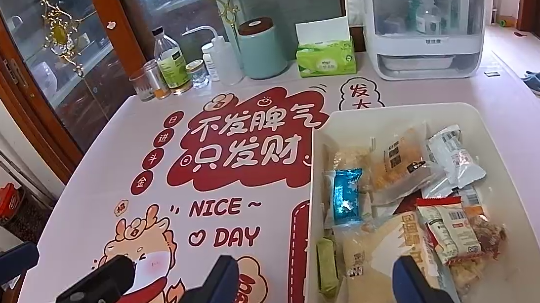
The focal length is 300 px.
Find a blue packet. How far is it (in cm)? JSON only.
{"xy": [347, 195], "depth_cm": 38.2}
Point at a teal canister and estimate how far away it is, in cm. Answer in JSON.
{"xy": [263, 50], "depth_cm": 64.9}
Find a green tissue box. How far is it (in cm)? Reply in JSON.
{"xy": [327, 59], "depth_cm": 63.2}
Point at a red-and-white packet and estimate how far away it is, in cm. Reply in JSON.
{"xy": [450, 232], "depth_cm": 29.4}
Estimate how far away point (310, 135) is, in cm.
53.7
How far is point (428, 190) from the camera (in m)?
0.379
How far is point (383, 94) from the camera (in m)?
0.585
